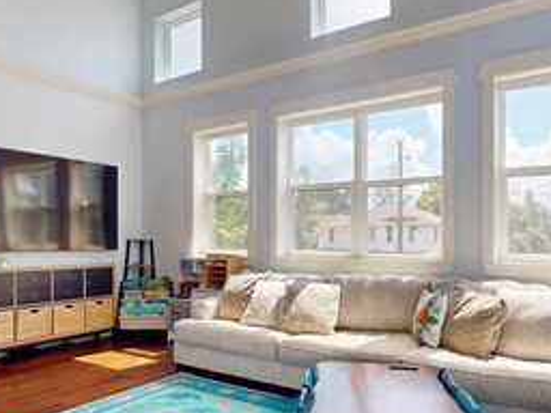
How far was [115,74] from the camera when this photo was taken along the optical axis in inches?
233

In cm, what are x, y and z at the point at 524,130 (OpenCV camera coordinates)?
(189, -56, 344)

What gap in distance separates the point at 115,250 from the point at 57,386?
2186 millimetres

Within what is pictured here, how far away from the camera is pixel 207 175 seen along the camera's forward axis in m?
5.57

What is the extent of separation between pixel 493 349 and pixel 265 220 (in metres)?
2.65

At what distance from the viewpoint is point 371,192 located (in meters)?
4.23

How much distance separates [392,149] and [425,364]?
6.72 feet

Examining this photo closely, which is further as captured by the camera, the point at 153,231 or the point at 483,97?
the point at 153,231

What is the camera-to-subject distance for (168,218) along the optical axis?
5.77 metres

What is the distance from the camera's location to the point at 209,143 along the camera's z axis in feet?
18.3

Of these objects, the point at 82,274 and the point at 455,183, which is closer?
the point at 455,183

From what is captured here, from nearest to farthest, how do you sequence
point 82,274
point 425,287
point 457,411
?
point 457,411 → point 425,287 → point 82,274

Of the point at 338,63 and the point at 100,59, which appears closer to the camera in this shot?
the point at 338,63

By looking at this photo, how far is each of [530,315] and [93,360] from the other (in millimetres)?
3784

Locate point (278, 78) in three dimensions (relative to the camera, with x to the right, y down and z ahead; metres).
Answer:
(0.07, -1.25, 4.81)

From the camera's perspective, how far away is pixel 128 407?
10.5 feet

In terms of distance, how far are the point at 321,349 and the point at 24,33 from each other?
4.38 m

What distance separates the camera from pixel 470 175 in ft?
11.7

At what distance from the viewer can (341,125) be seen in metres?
4.48

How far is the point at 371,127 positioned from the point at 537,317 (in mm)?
2232

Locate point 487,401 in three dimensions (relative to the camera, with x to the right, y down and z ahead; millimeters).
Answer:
(1186, 1084, 2454)

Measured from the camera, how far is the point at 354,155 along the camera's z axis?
14.2 ft

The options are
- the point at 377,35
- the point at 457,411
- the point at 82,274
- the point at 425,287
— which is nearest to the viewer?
the point at 457,411
